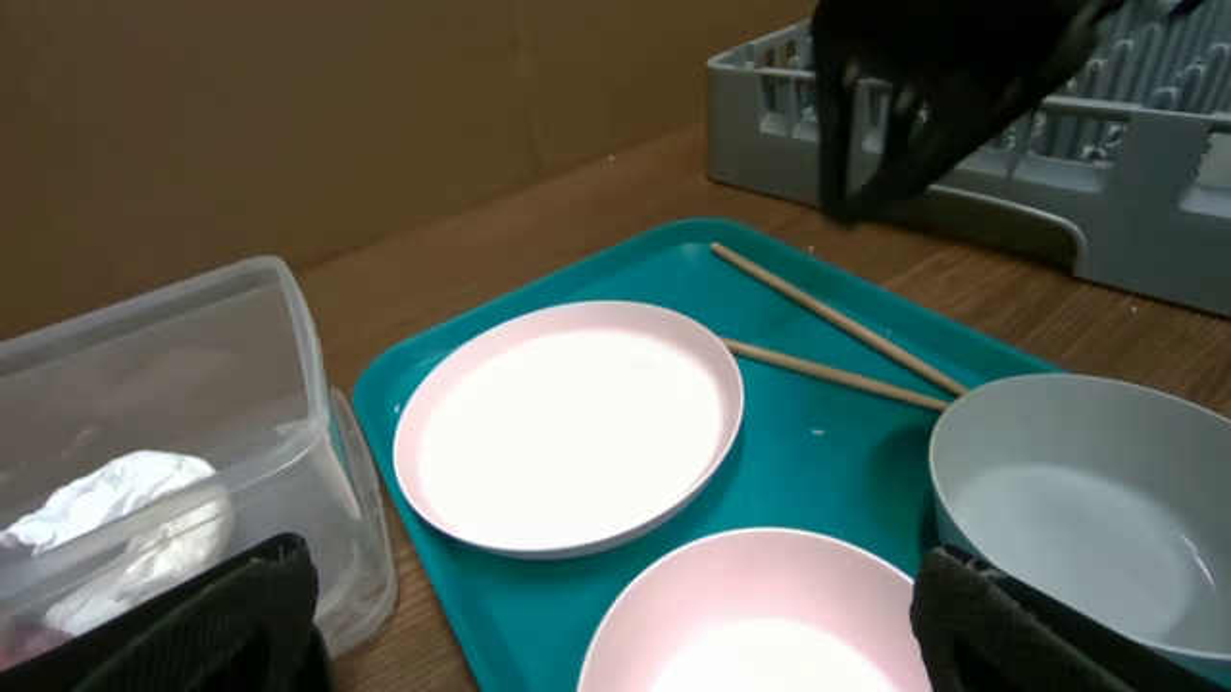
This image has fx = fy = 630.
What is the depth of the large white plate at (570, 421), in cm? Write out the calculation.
True size: about 18.2 cm
Opposite edges: (396, 473), (741, 387)
Size in the image = sqrt((741 - 396)^2 + (473 - 387)^2) = 356 px
Distance from the camera = focal length * true size / size in the image = 630 * 18.2 / 356 = 32.2 cm
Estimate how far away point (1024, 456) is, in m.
0.27
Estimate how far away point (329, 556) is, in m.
0.24
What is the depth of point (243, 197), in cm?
52.5
